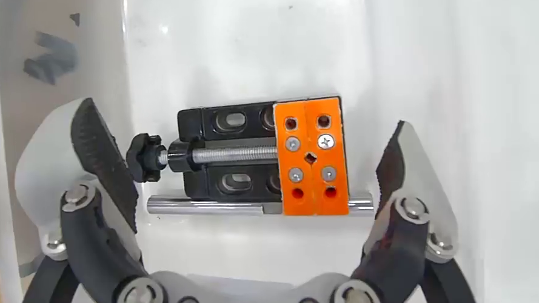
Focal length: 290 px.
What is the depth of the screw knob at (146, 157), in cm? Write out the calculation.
Actual size ≈ 3.2 cm
Endpoints: (145, 133), (147, 181)
Apparent size = √((147 - 145)² + (181 - 133)²) = 48 px
Distance from the camera = focal length × actual size / apparent size = 290 × 3.2 / 48 = 19.3 cm
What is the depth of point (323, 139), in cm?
14.0
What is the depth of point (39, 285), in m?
0.074
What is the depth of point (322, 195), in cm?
14.1
